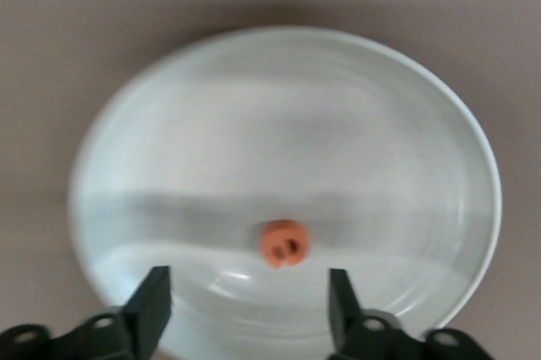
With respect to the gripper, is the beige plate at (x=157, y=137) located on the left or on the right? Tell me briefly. Left for the beige plate at (x=157, y=137).
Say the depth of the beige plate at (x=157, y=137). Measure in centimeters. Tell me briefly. Approximately 17.8 cm.
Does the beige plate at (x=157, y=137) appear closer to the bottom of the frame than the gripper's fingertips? No.
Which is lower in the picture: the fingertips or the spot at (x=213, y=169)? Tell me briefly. The fingertips are lower in the picture.
